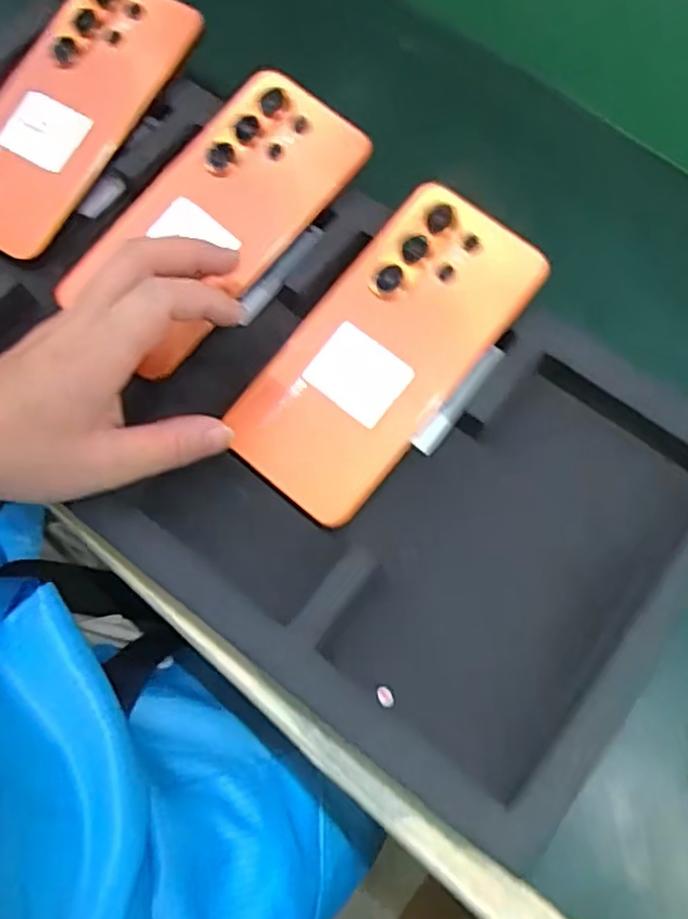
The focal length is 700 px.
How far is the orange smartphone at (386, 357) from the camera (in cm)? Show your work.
Edges: (494, 218), (272, 485)
Actual size parallel to the image plane ~ 17.0 cm
Size in the image = sqrt((494 - 272)**2 + (485 - 218)**2) = 347 px
Depth = focal length * actual size / size in the image = 700 * 17.0 / 347 = 34.3 cm
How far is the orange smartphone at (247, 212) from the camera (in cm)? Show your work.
Edges: (361, 131), (137, 371)
Actual size parallel to the image plane ~ 17.2 cm
Size in the image = sqrt((361 - 137)**2 + (371 - 131)**2) = 328 px
Depth = focal length * actual size / size in the image = 700 * 17.2 / 328 = 36.7 cm
